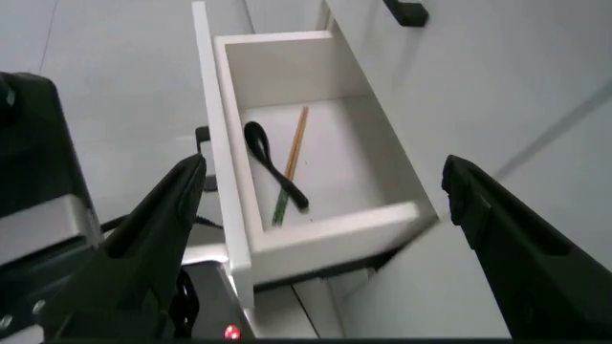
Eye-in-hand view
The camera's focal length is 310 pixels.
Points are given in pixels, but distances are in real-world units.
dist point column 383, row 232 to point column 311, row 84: 0.31 meters
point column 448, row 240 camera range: 0.28 meters
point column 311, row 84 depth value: 0.55 meters
